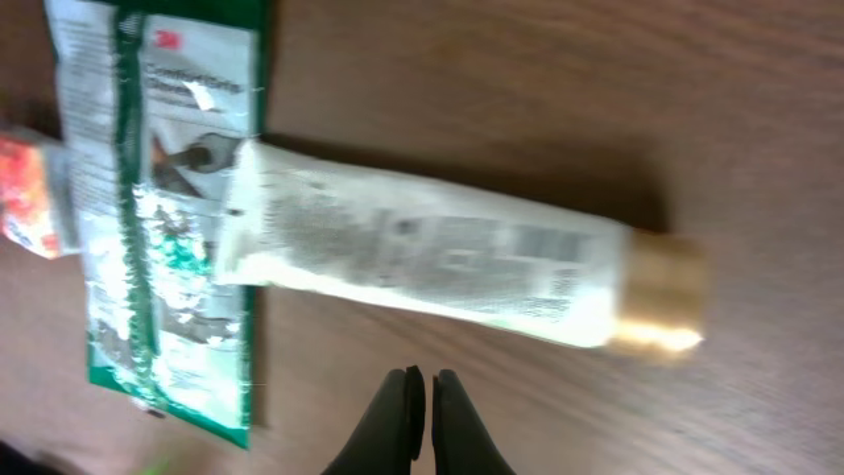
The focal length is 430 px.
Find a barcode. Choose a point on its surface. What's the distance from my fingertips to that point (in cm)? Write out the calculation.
Where the fingertips would meet: pixel (417, 393), depth ≈ 9.5 cm
Barcode: pixel (543, 243), depth ≈ 15.6 cm
Forward = object depth - fingertip depth = 15.6 - 9.5 = 6.1 cm
Right of the fingertips ≈ 4.6 cm
Down from the fingertips ≈ -3.2 cm
Total distance = √(forward² + right² + down²) = √(6.1² + 4.6² + (-3.2)²) = 8.3 cm
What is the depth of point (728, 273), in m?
0.171
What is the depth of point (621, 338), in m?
0.147
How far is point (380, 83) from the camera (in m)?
0.195
